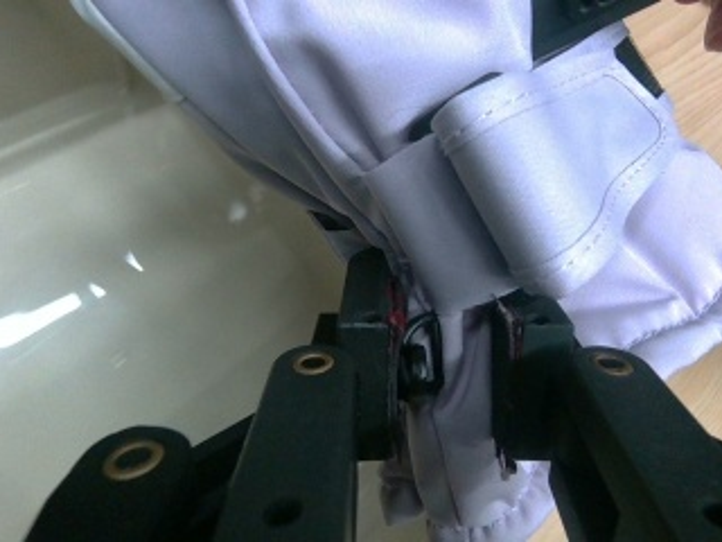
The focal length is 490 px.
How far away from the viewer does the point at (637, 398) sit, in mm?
~63 mm

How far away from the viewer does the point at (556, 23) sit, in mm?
~85 mm

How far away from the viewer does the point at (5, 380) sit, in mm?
~196 mm

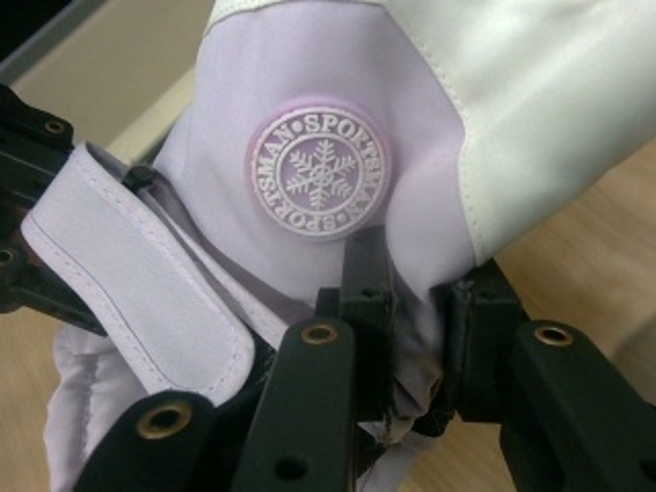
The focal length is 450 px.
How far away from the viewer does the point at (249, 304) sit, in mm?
~98 mm

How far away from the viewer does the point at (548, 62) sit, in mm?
~70 mm

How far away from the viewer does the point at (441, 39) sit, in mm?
~77 mm

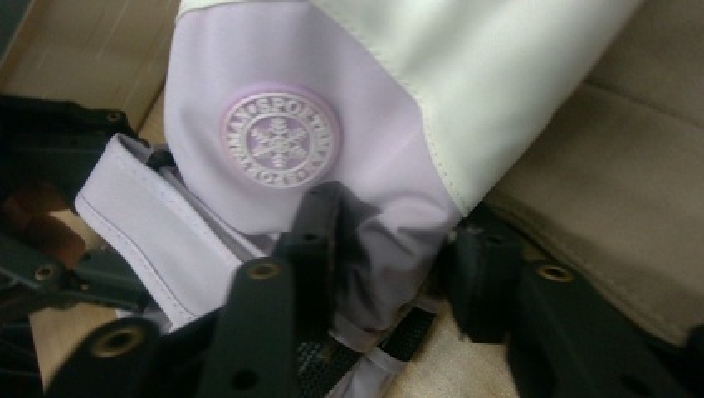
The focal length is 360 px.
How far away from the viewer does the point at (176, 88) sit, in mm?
~93 mm

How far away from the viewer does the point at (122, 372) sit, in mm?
~49 mm

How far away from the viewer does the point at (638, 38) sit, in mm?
~97 mm

